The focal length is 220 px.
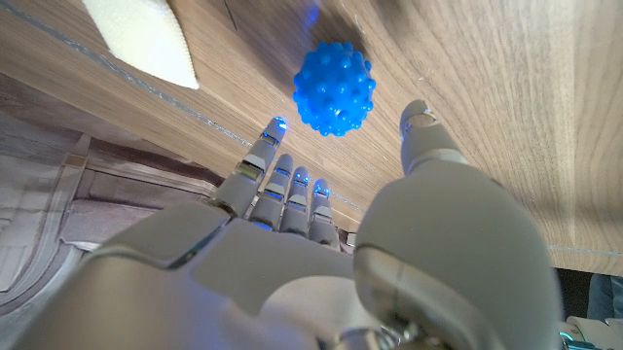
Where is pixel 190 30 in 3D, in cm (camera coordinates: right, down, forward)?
(-10.7, -12.1, 18.7)

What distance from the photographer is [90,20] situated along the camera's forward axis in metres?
0.207

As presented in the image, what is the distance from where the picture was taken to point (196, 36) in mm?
190

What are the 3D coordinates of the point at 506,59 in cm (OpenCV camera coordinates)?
(12.6, -7.5, 14.4)

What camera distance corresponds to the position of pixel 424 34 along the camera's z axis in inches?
5.58

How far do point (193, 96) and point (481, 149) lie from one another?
1.121 feet

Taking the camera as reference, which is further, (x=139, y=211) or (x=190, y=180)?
(x=190, y=180)

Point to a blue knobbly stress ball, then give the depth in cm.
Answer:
[334,87], 13.6 cm

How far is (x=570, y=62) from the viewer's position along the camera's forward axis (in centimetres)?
13.6

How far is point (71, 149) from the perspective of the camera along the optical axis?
39.0 centimetres

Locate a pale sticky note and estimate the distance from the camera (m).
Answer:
(141,39), 0.181 m

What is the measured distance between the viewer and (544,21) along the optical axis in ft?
0.397

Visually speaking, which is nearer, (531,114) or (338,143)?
(531,114)

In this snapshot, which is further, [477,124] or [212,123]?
[212,123]

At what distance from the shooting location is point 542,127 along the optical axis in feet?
0.607

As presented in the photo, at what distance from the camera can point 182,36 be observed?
0.184m

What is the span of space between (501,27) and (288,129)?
8.68 inches

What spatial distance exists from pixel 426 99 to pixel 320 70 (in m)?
0.106

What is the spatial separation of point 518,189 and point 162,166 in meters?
0.638
